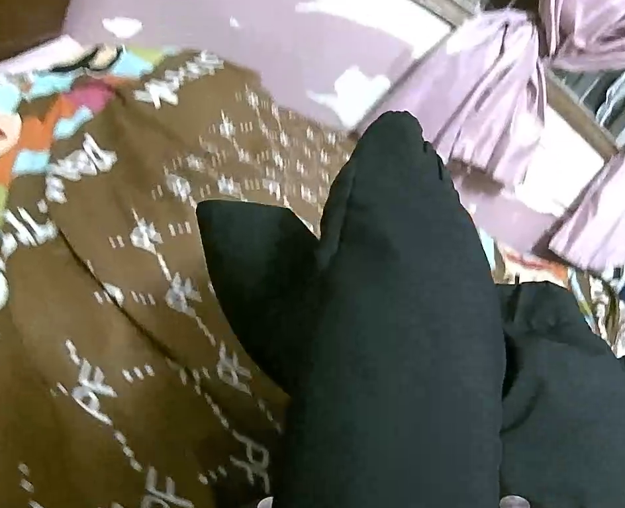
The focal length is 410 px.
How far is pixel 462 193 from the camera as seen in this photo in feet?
3.959

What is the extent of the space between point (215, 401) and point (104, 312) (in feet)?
0.353

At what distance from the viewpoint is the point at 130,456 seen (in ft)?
0.603

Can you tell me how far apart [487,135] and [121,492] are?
1.121 m

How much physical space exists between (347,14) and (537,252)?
102.4 centimetres

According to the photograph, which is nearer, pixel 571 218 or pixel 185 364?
pixel 185 364

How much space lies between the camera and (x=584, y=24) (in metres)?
0.843

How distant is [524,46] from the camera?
2.996ft

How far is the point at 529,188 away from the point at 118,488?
134.1cm

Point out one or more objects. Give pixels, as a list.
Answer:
- large black padded jacket [388,383]

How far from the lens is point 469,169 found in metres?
1.161

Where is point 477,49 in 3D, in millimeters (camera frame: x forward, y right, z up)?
(927, 404, 571)

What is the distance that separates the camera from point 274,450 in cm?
21.5

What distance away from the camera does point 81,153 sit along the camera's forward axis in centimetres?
46.4

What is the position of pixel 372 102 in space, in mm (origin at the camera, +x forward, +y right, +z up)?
(1081, 151, 430)

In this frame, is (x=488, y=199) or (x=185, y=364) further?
(x=488, y=199)

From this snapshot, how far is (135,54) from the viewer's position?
743 mm

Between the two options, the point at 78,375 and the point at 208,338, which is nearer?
the point at 78,375
